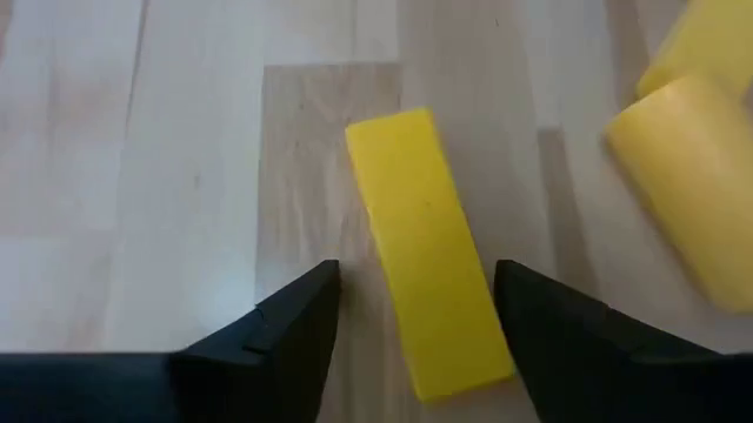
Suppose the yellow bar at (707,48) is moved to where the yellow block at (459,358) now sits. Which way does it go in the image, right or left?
left
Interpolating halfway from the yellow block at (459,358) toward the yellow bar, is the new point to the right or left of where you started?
right
